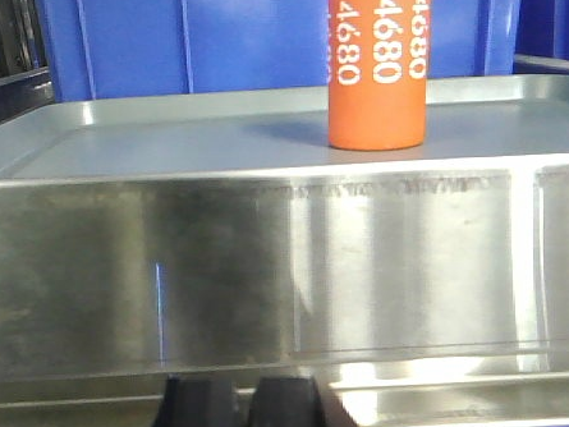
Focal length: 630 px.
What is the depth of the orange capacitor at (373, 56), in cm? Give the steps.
Physical size ≈ 4.4 cm
Edges: (330, 56), (428, 56)
Apparent size = 428 − 330 = 98 px
Distance = focal length × physical size ÷ apparent size = 630 × 4.4 ÷ 98 = 28.3 cm
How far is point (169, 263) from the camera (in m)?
0.209
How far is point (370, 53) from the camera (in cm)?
27.5
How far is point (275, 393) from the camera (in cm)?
10.7
